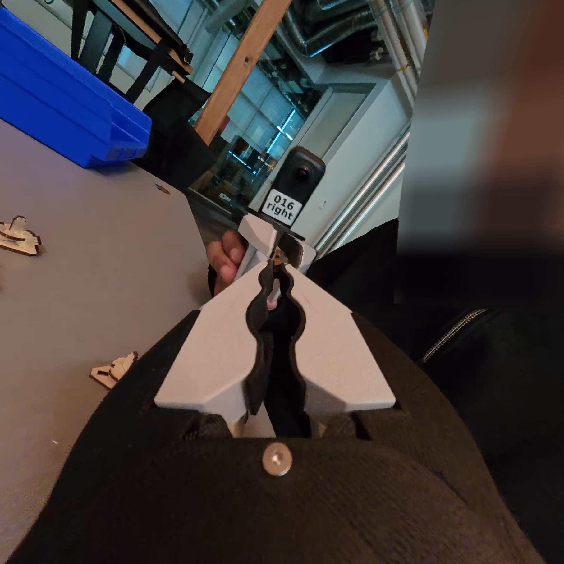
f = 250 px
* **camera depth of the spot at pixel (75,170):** 0.35 m
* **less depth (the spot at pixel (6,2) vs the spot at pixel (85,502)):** the spot at pixel (85,502)
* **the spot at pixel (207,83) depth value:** 4.81 m
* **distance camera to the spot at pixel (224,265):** 0.22 m
